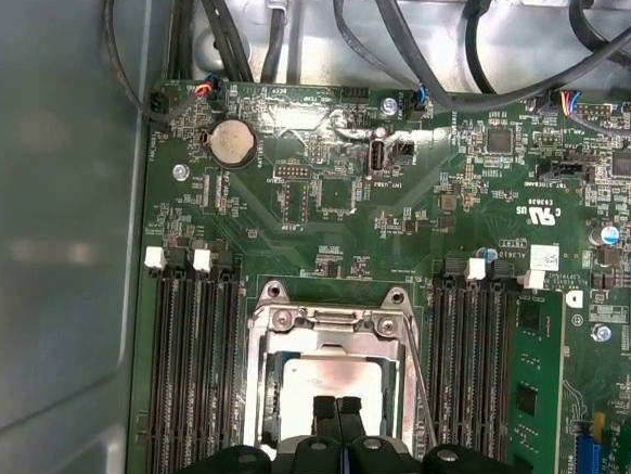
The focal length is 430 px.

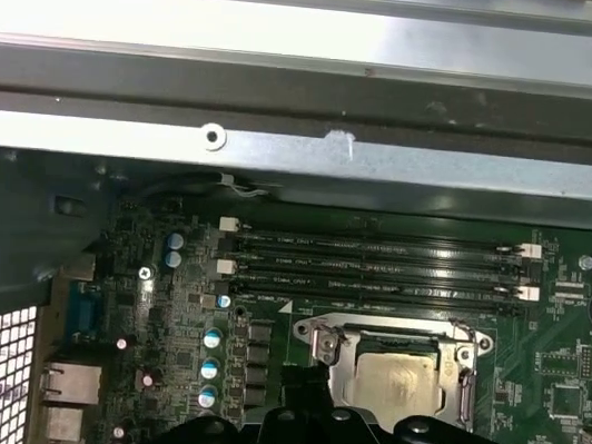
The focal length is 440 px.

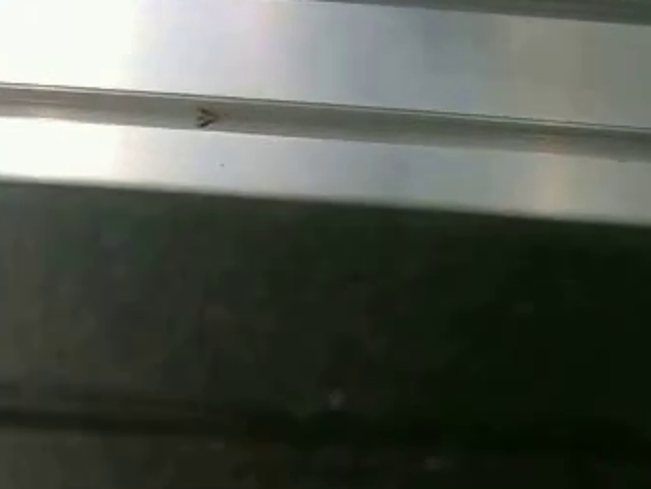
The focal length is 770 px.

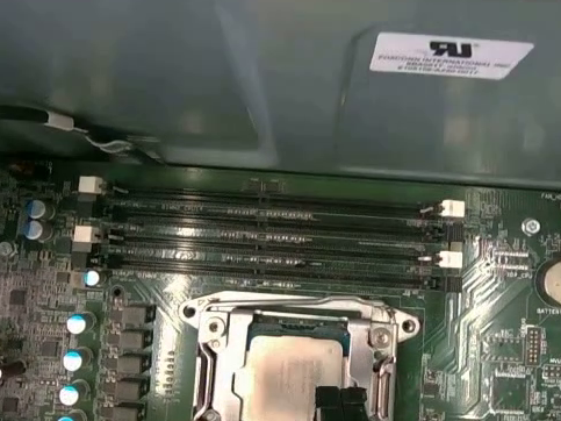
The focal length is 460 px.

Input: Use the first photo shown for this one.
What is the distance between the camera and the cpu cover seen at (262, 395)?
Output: ~18.7 cm
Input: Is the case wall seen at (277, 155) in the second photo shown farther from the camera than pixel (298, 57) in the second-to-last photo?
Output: no
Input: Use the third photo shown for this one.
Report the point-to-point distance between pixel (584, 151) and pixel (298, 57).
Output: ~8.2 cm
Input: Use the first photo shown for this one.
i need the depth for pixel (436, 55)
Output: ~21.6 cm
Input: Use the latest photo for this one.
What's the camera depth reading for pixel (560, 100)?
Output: ~10.9 cm
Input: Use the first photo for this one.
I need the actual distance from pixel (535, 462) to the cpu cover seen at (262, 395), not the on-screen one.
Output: ~11.3 cm
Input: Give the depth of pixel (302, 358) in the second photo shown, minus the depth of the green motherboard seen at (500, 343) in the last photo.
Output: 3.5 cm
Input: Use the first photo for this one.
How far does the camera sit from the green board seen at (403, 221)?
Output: ~19.7 cm
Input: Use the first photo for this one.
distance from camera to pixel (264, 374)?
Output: ~18.7 cm
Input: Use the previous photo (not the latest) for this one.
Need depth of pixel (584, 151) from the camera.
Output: ~22.1 cm
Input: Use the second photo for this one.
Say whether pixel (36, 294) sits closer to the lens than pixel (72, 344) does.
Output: yes
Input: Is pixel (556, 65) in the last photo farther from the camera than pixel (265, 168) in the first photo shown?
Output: no
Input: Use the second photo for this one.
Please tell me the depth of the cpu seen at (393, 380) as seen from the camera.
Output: ~22.0 cm
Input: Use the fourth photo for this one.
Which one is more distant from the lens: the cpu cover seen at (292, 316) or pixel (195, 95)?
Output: the cpu cover seen at (292, 316)
